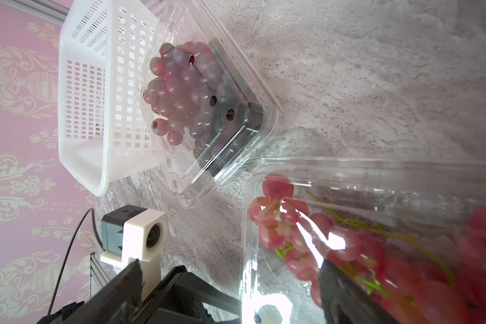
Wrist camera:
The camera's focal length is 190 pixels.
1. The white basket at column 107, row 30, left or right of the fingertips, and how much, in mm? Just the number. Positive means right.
-133
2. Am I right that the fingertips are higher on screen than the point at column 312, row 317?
yes
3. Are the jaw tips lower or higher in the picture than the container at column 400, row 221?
lower
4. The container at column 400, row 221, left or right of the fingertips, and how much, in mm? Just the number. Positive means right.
118
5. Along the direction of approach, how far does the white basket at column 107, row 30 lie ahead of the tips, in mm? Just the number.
183
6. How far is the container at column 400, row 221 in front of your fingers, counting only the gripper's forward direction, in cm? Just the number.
3.8
